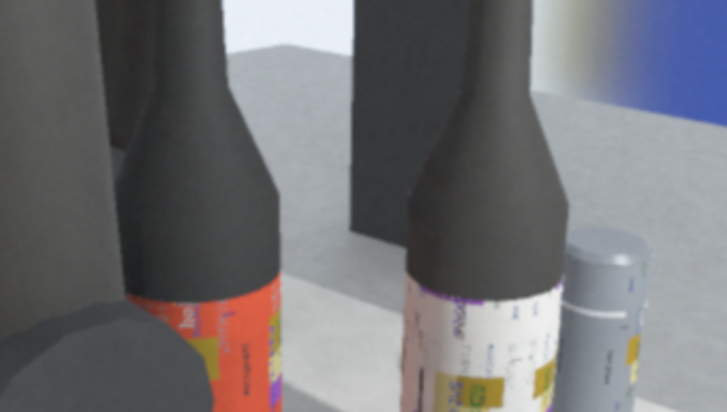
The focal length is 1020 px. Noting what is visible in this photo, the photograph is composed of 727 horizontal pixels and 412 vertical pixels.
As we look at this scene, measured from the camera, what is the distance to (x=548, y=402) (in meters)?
0.493

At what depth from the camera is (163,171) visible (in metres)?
0.439

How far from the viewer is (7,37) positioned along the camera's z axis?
1.055 ft

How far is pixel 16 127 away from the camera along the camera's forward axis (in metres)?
0.331

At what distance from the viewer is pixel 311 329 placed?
0.764 metres

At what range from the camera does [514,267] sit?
1.474 feet

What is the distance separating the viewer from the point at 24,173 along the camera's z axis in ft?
1.105

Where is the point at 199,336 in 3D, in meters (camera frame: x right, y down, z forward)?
(-0.070, 0.057, 0.453)

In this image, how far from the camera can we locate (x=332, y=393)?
0.675 meters

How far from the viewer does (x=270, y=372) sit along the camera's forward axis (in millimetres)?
483
